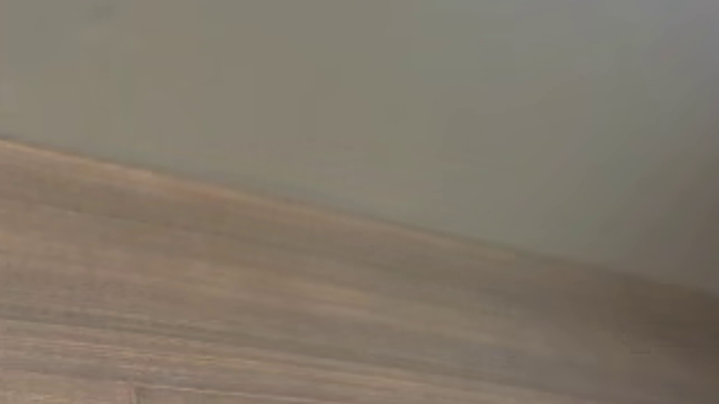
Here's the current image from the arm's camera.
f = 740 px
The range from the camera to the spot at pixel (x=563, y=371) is 58 centimetres.
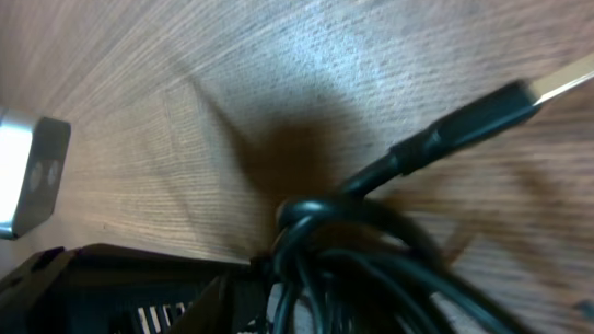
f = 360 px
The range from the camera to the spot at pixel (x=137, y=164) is 25 centimetres.
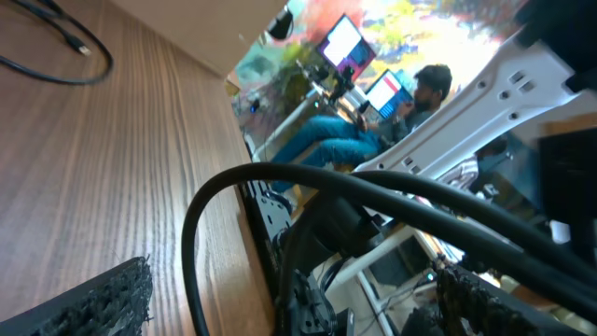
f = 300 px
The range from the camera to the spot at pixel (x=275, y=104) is 259 centimetres.
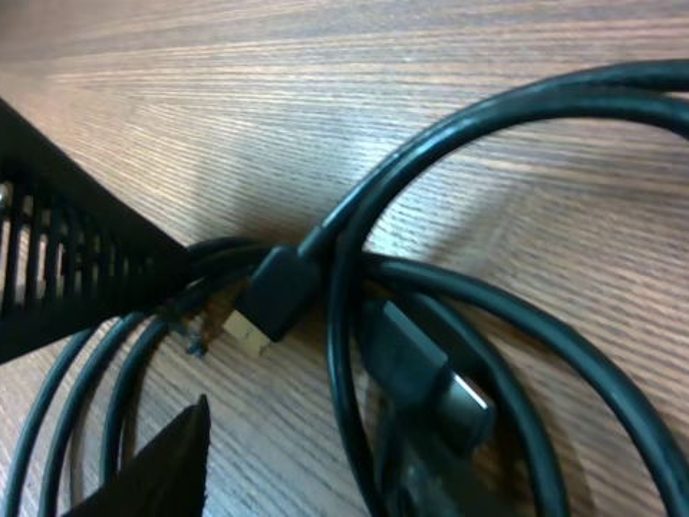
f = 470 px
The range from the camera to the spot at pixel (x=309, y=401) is 12 centimetres.
